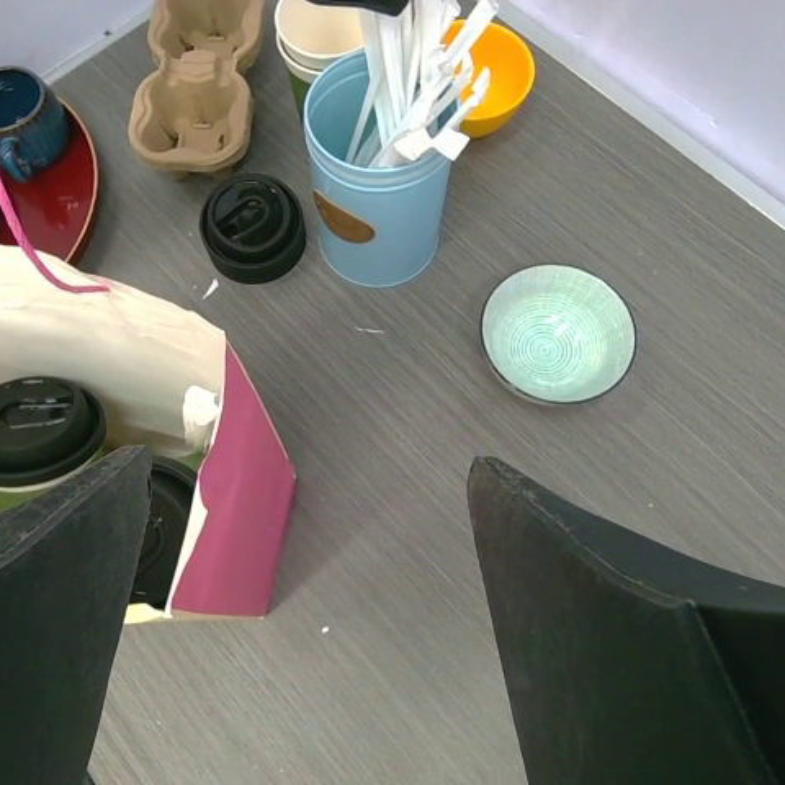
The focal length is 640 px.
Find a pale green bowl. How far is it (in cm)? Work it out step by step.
Position in the image: (556, 322)
Endpoints: (483, 334), (635, 334)
Span in the image = 635 − 483 = 152 px
Real span ≈ 10.9 cm
Distance from the camera = focal length × real span ÷ span in the image = 640 × 10.9 ÷ 152 = 45.9 cm
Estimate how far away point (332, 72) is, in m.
0.44
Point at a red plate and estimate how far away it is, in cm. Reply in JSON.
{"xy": [56, 203], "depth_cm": 59.7}
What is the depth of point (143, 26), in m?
0.67
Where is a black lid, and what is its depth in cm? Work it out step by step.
Position in the image: (252, 221)
Endpoints: (252, 175), (252, 283)
Span in the image = 283 − 175 = 108 px
Real span ≈ 9.1 cm
Distance from the camera = focal length × real span ÷ span in the image = 640 × 9.1 ÷ 108 = 53.9 cm
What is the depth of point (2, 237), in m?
0.59
